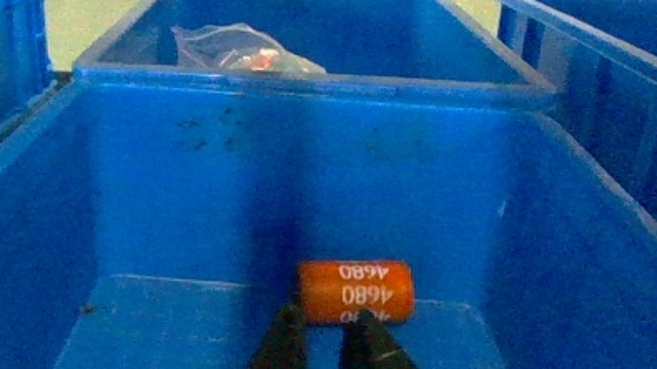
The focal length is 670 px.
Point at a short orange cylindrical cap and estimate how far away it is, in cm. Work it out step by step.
Location: (356, 290)
Edges: (300, 292), (413, 292)
Span in the image = 413 - 300 = 113 px
True span: about 7.7 cm
Depth = focal length * true span / span in the image = 670 * 7.7 / 113 = 45.7 cm
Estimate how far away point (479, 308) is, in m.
0.485
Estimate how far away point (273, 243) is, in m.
0.489
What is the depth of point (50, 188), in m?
0.394
